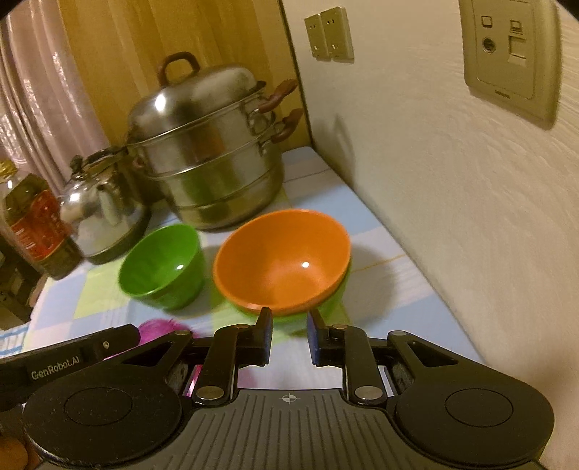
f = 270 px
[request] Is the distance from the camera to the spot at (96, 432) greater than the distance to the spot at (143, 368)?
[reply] No.
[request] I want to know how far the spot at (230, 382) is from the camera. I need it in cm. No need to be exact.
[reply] 6
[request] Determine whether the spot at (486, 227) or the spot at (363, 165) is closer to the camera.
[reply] spot at (486, 227)
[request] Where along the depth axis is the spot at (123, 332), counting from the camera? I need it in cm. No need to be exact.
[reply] 17
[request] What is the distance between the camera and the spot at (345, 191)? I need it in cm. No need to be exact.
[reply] 52
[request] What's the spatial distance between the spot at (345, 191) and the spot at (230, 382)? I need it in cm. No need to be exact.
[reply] 50
